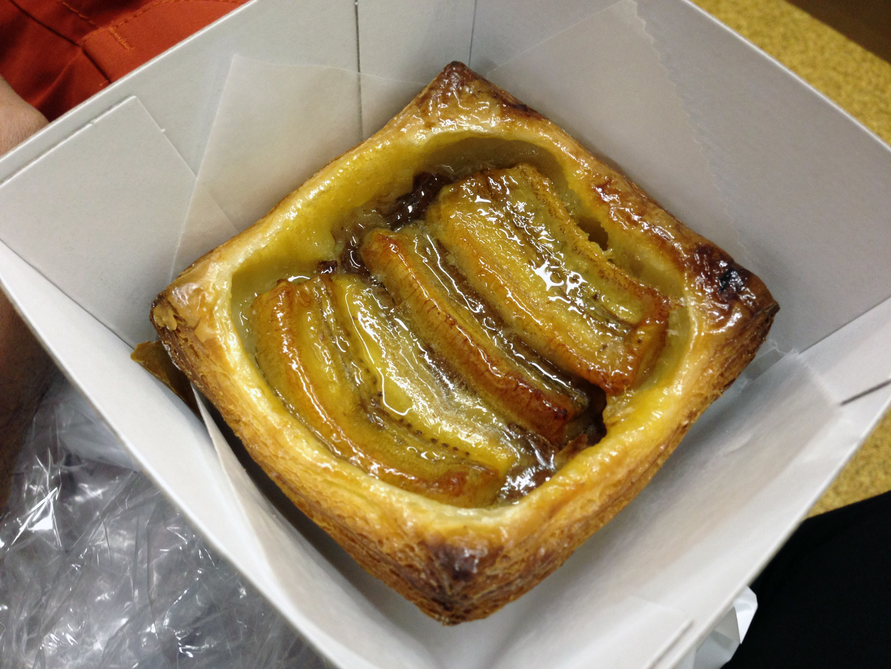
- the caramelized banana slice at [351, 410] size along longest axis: 5.9 centimetres
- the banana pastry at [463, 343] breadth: 11.3 centimetres
